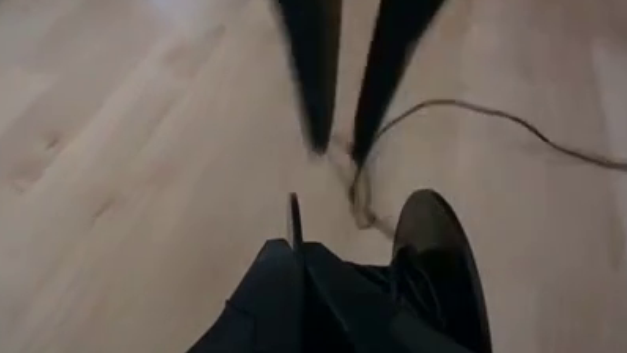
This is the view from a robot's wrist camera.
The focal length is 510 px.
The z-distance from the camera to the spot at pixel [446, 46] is 386 mm.
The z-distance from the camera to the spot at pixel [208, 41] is 371 mm.
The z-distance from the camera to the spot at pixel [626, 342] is 237 mm.
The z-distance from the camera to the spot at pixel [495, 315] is 239 mm.
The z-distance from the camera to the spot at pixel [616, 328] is 241 mm.
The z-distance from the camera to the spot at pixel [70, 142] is 290 mm.
